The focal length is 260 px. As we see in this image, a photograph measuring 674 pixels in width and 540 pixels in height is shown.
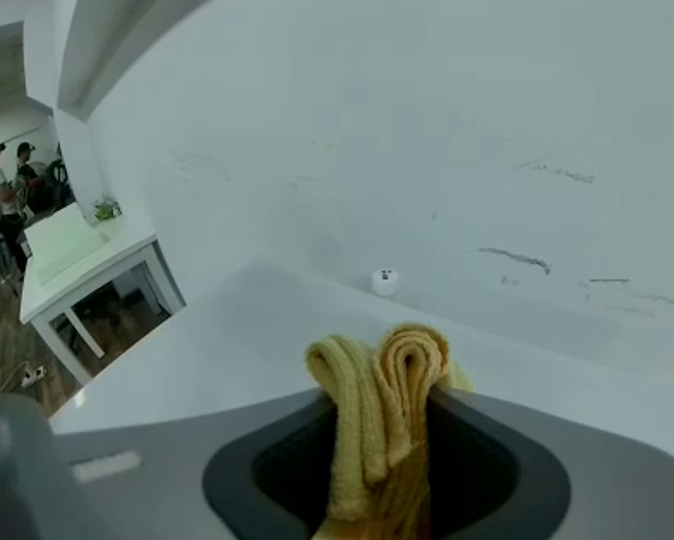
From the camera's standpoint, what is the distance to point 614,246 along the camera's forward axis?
0.156m

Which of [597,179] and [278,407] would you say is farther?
[597,179]

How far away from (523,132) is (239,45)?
0.400 metres

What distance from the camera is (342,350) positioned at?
0.313ft

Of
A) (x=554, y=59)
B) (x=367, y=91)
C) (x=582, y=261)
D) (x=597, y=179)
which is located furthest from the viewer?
(x=367, y=91)

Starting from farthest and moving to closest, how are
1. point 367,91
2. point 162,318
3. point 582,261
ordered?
point 162,318, point 367,91, point 582,261

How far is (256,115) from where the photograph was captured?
35.3cm

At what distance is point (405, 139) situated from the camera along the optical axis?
243 millimetres

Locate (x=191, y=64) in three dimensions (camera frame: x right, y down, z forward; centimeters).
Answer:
(-29.0, -37.3, 39.0)

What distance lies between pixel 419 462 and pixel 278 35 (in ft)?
1.406

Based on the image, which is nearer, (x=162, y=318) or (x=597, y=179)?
(x=597, y=179)

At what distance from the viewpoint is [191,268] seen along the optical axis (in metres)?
0.861

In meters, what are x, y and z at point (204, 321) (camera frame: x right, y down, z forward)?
(-0.111, 0.042, 0.211)

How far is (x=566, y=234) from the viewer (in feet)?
0.603

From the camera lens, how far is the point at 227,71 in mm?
345

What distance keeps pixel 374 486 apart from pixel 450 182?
0.252 m

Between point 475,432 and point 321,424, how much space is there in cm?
5.0

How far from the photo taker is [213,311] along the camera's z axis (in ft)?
0.719

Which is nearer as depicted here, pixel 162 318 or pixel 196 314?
pixel 196 314

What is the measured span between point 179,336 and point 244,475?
0.181 m

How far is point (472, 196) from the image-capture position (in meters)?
0.228

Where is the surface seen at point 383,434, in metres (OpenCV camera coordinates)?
(0.014, 0.058, 0.082)

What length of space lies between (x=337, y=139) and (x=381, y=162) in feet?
0.213
